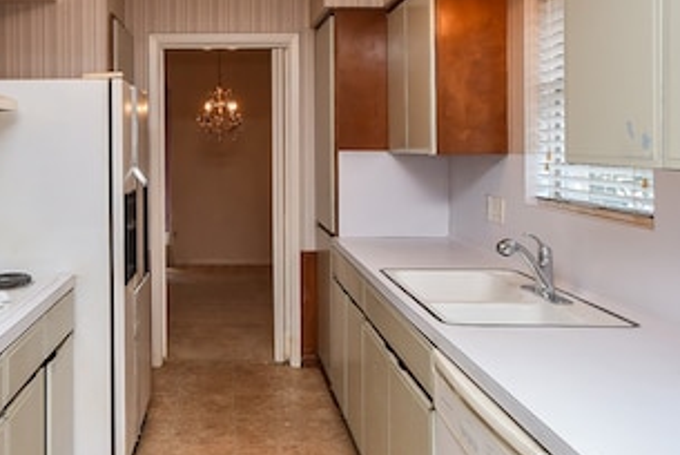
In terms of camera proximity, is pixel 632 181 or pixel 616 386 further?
pixel 632 181

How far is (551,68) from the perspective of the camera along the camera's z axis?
9.10ft

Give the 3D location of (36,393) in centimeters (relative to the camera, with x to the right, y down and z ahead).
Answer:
(-99, 54, 222)

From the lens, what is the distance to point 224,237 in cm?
823

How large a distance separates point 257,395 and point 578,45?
9.50 ft

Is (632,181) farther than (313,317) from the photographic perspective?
No

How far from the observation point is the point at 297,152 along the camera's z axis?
4.41 metres

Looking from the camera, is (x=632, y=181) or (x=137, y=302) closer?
(x=632, y=181)

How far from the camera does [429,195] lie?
3912mm

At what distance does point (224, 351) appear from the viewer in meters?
4.88

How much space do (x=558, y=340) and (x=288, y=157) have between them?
2.76 meters

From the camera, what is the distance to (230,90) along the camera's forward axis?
7888 millimetres

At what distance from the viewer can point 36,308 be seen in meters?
2.16

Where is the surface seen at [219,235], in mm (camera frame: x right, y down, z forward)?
(-1450, 81, 8198)

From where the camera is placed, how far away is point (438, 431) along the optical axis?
6.60 feet

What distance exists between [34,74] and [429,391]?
2.45 m

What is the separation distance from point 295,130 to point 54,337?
2.35m

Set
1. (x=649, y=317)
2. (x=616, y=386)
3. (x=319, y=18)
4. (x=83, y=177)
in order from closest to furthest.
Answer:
(x=616, y=386) < (x=649, y=317) < (x=83, y=177) < (x=319, y=18)

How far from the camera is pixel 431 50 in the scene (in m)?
2.98

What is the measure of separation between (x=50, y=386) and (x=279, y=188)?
234cm

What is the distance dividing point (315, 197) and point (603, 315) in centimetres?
240

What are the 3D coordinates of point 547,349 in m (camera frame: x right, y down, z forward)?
(0.48, 0.28, 1.82)

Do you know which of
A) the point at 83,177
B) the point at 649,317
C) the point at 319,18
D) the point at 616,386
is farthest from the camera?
the point at 319,18
